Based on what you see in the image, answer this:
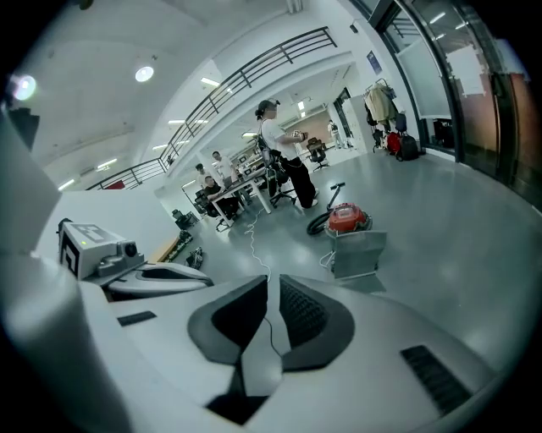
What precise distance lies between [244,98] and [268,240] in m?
3.702

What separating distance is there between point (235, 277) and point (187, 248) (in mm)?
2658

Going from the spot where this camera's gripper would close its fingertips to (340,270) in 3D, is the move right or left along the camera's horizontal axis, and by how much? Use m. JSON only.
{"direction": "right", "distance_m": 0.481}

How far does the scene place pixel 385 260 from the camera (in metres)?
0.745

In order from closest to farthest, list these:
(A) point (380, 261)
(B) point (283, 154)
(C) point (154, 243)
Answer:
(A) point (380, 261), (B) point (283, 154), (C) point (154, 243)

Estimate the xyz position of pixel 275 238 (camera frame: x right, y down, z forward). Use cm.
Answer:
(5.3, 35.1, 172.4)

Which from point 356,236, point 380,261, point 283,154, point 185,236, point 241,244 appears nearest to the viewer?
point 356,236

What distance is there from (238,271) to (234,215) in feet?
6.610

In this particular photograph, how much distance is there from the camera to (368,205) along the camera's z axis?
1328 mm

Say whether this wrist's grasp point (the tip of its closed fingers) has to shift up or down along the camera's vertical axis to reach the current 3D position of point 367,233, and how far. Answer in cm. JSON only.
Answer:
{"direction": "down", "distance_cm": 6.2}

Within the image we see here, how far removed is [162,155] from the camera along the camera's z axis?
472.5 cm

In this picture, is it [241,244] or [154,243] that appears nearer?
[241,244]

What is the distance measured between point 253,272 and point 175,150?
6109 millimetres

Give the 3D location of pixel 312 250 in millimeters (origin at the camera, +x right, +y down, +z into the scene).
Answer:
(404, 386, 1224)

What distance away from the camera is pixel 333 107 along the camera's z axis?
18.435 feet

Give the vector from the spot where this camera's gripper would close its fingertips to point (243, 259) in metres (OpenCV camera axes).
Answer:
(-0.373, 0.578, 1.536)

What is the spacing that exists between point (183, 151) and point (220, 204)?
3342mm

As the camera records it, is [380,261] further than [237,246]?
No

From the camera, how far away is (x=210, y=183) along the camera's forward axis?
3.024 metres

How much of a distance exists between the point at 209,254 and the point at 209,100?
15.375ft

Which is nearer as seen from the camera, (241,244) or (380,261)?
(380,261)

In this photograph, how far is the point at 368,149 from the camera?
2992mm

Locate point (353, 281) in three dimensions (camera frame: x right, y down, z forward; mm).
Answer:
(592, 499, 770)

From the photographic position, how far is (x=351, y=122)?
3166 millimetres

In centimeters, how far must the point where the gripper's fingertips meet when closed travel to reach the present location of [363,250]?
76.0

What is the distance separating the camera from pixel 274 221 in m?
2.131

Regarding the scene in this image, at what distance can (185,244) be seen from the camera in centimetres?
348.6
